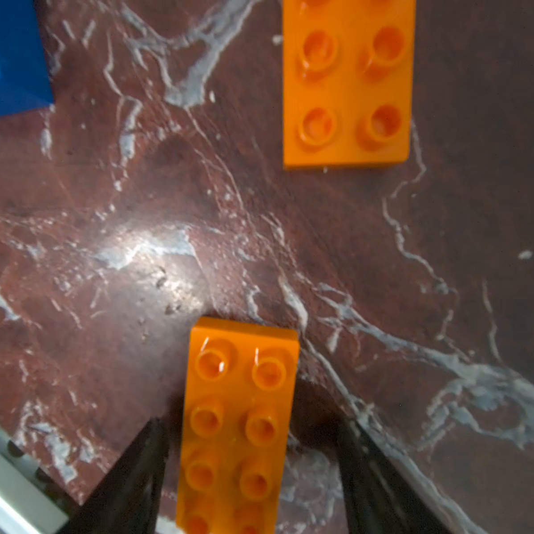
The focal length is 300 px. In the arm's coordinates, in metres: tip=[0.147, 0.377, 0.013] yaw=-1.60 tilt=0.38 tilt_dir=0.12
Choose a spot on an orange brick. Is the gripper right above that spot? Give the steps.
Orange brick: pixel (240, 393)
Going straight down, the gripper lands at: (251, 433)
Offset right in the image ≈ -0.002 m
Offset up in the image ≈ 0.015 m
Image right, in the arm's axes = (cos(yaw), sin(yaw)) = (cos(-1.60), sin(-1.60)) = (-0.029, -1.000)
Image up, in the arm's axes = (-sin(yaw), cos(yaw)) = (1.000, -0.029)
Move = offset right × image right + offset up × image up = -0.002 × (-0.029, -1.000) + 0.015 × (1.000, -0.029) = (0.015, 0.002) m
New position = tip + move = (0.147, 0.377) + (0.015, 0.002) = (0.162, 0.379) m
Distance to move = √(0.015² + 0.002²) = 0.015 m
Lined up (within 0.02 m)? 0.015 < 0.02, so yes
